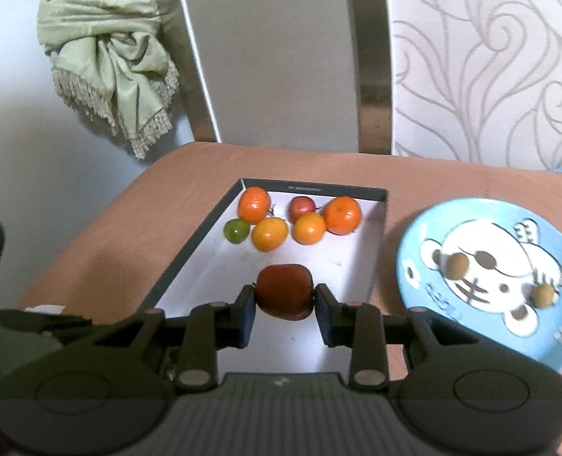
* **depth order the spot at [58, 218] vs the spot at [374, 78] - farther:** the spot at [58, 218]
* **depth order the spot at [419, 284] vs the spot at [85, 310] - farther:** the spot at [85, 310]
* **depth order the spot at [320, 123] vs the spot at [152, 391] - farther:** the spot at [320, 123]
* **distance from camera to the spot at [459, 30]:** 13 in
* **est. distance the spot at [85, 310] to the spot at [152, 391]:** 12 in
